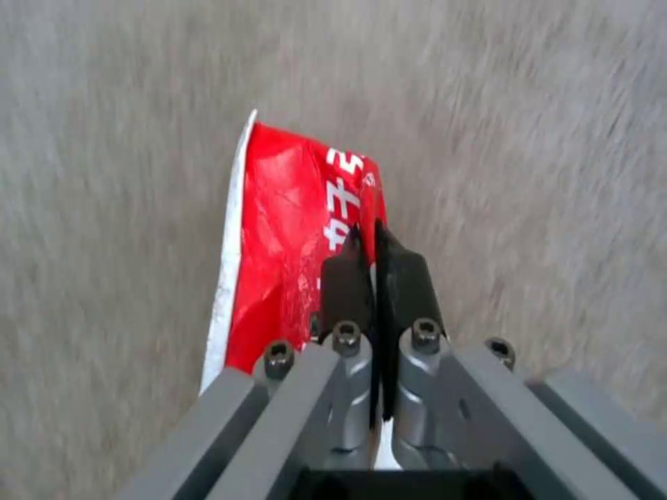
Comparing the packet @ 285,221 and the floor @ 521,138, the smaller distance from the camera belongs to the packet.
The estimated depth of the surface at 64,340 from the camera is 5.5 in.
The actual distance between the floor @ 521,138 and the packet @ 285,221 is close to 5.3 in.
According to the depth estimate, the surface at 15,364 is 5.3 in from the camera.
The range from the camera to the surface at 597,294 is 7.0 in.
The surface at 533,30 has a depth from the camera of 7.6 in.
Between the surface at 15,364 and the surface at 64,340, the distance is 0.7 in.
